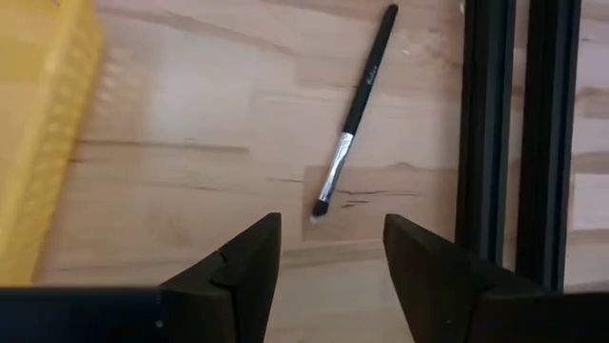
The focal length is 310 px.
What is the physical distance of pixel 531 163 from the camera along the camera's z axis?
20.2 centimetres

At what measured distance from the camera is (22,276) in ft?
0.42

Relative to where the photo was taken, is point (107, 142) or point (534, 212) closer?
point (107, 142)

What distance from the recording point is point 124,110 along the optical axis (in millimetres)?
151

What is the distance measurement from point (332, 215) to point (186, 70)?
0.11m

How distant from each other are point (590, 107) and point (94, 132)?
1.046 feet

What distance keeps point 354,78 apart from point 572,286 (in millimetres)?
218

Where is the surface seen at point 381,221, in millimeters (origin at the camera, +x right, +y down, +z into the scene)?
(47, 30, 191)

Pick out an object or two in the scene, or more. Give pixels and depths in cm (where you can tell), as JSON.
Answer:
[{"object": "thin paintbrush", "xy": [352, 124], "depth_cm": 18.0}, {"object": "yellow tray", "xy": [43, 143]}]

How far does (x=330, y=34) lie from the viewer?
178mm

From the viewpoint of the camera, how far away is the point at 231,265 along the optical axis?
6.8cm

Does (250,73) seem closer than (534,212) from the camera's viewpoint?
Yes

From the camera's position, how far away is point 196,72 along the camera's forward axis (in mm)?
160

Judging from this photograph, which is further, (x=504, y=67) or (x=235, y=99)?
(x=504, y=67)

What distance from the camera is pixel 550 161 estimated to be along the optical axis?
198 mm

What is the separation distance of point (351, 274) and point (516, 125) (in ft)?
0.48

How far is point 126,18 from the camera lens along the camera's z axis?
5.90 inches

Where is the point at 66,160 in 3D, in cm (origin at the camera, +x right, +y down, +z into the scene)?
(-10.9, -0.6, 14.1)
